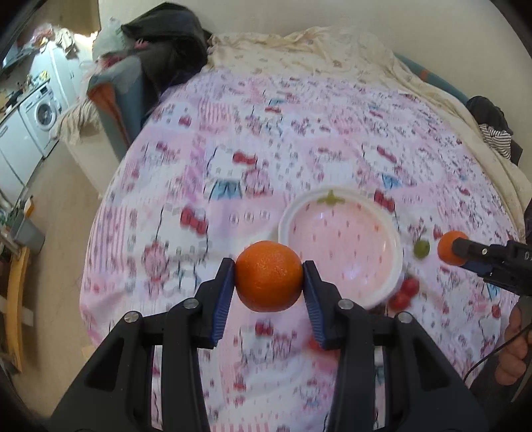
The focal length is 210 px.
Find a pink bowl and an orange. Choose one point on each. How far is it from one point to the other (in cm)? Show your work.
Pink bowl: pixel (342, 248), depth ≈ 29.5 cm
Orange: pixel (268, 275), depth ≈ 10.1 cm
Offset across the image ≈ 11.6 cm
Depth offset = 29.5 − 10.1 = 19.4 cm
Straight-line distance = √(offset across the image² + depth offset²) = √(11.6² + 19.4²) = 22.6 cm
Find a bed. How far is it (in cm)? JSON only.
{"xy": [299, 140], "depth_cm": 42.3}
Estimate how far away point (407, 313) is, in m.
0.06
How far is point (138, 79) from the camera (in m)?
0.34
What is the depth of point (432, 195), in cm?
33.8
